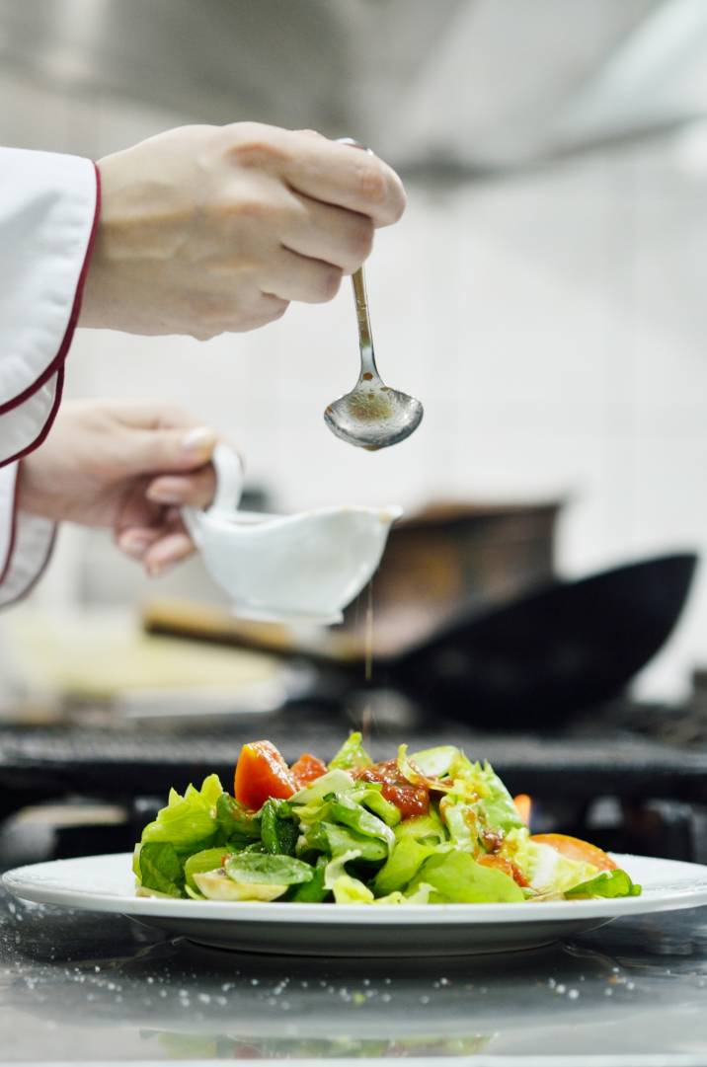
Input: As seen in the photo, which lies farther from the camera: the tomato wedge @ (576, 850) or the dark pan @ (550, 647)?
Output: The more distant is the dark pan.
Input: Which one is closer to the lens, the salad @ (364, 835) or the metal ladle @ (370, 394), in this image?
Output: The salad, by the look of it.
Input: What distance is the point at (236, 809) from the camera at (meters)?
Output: The depth is 0.767 m.
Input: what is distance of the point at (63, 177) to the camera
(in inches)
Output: Around 30.9 in.
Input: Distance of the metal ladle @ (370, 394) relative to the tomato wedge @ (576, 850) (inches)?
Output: They're about 8.6 in apart.
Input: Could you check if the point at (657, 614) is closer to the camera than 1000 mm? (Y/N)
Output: N
